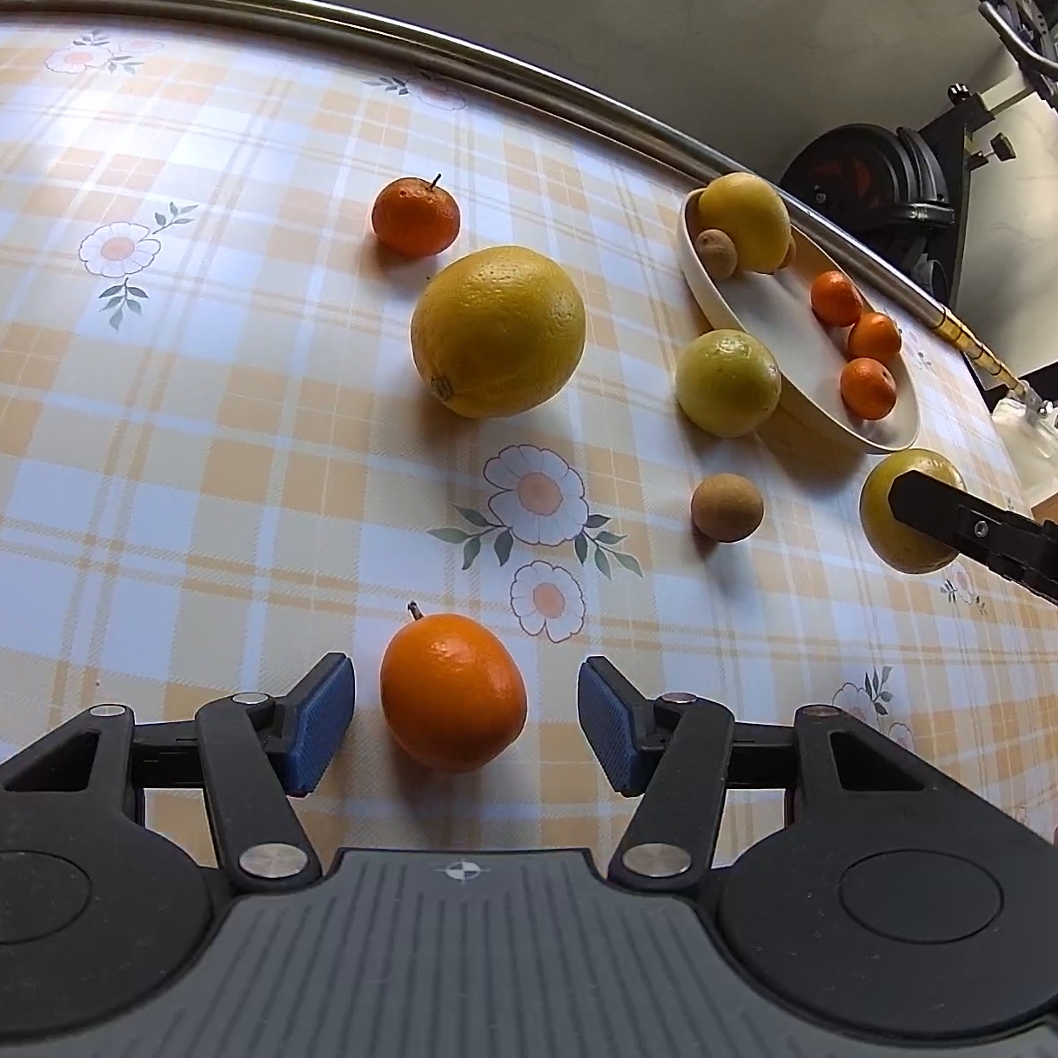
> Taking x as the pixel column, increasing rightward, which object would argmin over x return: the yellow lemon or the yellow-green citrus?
The yellow lemon.
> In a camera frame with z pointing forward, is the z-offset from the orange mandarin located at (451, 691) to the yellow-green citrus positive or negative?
Positive.
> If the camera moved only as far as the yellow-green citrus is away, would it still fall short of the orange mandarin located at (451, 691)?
No.
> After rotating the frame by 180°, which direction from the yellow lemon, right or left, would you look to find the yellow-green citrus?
Left.
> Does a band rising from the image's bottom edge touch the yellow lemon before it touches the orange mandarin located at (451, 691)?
No.
